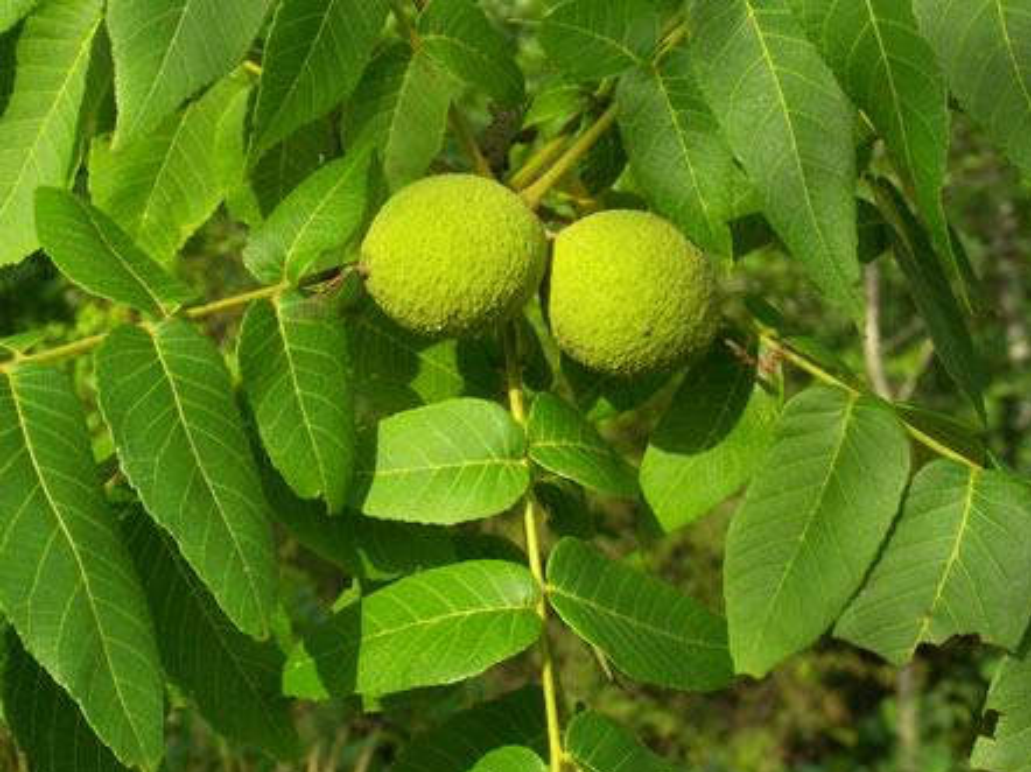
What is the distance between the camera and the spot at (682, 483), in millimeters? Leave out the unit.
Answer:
580
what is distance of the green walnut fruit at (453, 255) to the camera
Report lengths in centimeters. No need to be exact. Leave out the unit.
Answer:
52
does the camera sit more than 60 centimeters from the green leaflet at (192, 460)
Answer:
no
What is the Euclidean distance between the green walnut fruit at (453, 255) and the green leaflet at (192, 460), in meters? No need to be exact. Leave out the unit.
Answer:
0.09
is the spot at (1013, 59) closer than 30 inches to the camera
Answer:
yes
